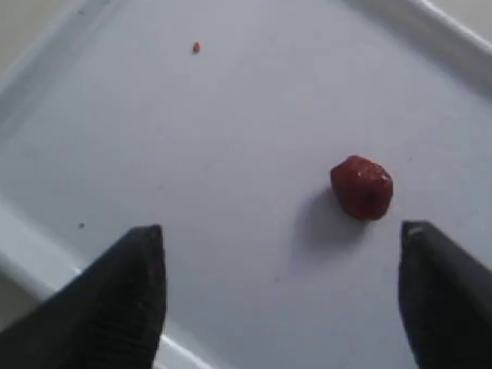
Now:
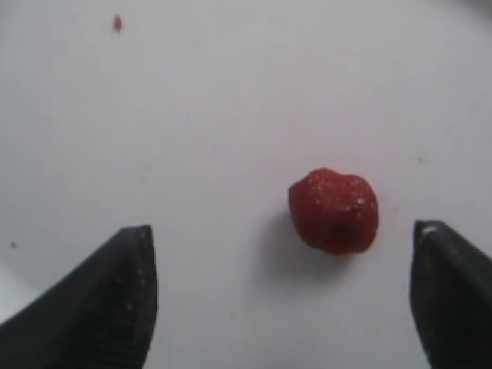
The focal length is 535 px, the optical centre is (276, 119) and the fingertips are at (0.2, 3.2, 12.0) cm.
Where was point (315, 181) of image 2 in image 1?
[351, 164]
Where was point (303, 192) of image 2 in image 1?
[343, 172]
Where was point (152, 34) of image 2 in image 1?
[222, 57]
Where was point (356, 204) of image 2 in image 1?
[381, 179]
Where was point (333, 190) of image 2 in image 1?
[365, 169]
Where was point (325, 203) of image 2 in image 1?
[359, 179]
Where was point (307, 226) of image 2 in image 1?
[344, 197]
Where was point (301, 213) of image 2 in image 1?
[340, 187]
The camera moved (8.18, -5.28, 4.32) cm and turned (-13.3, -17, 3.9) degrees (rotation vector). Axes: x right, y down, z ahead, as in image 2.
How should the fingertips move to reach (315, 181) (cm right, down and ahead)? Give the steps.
Match in image 1: (351, 164)
Lens distortion: small
Without the rotation = (351, 164) rotated by (13.3, 17, -3.9) degrees = (526, 25)
Parallax in x = 526 - 315 = 211 px
Pixels from centre = 526 - 276 = 250 px
Depth = (focal length * move right - pixels from centre * move ahead) / parallax = (535 * 8.18 - 250 * 4.32) / 211 = (4376.3 - 1080) / 211 = 3296.3 / 211 = 15.6 cm
Right of the camera = (x - centre x) * depth / focal length = (315 - 276) * 15.6 / 535 = 1.1 cm
Down from the camera = (y - centre y) * depth / focal length = (181 - 119) * 15.6 / 535 = 1.8 cm
Offset = (right, down, depth) - fingertips = (1.1, 1.8, 15.6) - (0.2, 3.2, 12.0) = (0.9, -1.4, 3.6) cm
Would the fingertips close on that exact spot? no
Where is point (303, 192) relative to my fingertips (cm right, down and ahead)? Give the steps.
Match in image 1: (343, 172)
Lens distortion: small
Without the rotation = (343, 172) rotated by (13.3, 17, -3.9) degrees = (517, 35)
Parallax in x = 517 - 303 = 214 px
Pixels from centre = 517 - 276 = 241 px
Depth = (focal length * move right - pixels from centre * move ahead) / parallax = (535 * 8.18 - 241 * 4.32) / 214 = (4376.3 - 1041.12) / 214 = 3335.18 / 214 = 15.6 cm
Right of the camera = (x - centre x) * depth / focal length = (303 - 276) * 15.6 / 535 = 0.8 cm
Down from the camera = (y - centre y) * depth / focal length = (192 - 119) * 15.6 / 535 = 2.1 cm
Offset = (right, down, depth) - fingertips = (0.8, 2.1, 15.6) - (0.2, 3.2, 12.0) = (0.6, -1.1, 3.6) cm
Would the fingertips close on that exact spot? no
